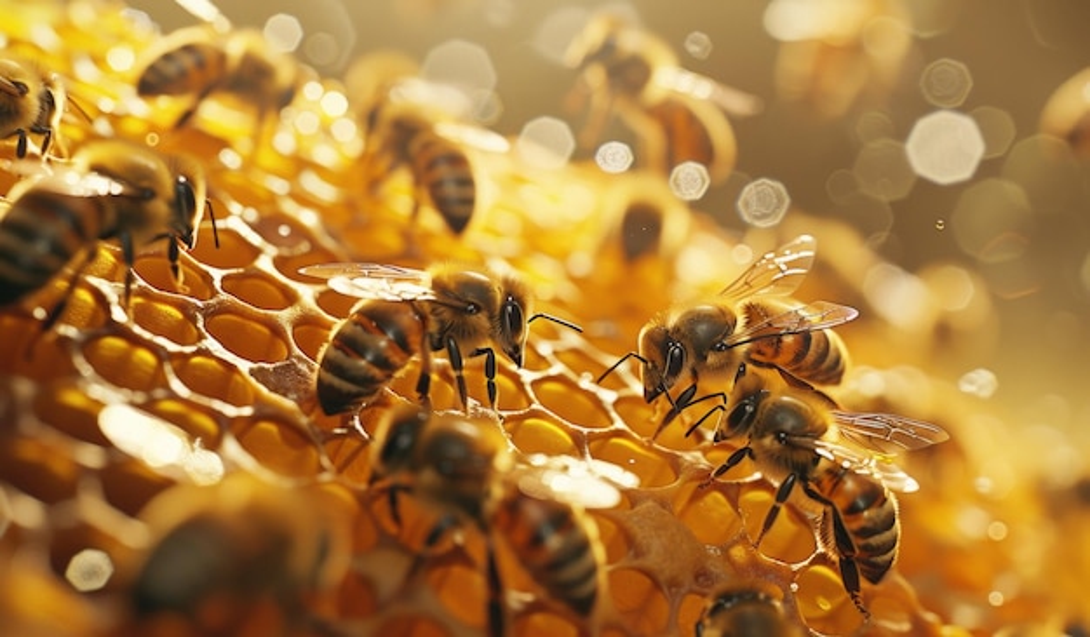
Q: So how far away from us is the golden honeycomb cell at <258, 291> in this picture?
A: From the viewpoint of this photo, the golden honeycomb cell at <258, 291> is 11 centimeters away.
